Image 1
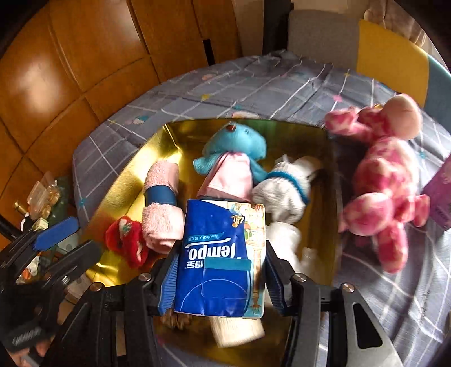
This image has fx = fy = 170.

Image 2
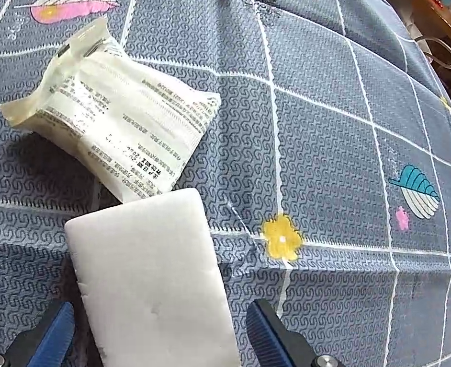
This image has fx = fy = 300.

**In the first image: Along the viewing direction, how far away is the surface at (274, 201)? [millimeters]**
155 mm.

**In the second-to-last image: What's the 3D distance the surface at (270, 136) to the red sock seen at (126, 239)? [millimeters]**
236 mm.

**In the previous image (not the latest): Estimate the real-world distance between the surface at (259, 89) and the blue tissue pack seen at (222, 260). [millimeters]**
463 mm.

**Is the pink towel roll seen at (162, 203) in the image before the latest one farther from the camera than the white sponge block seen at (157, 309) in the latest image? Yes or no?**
Yes.

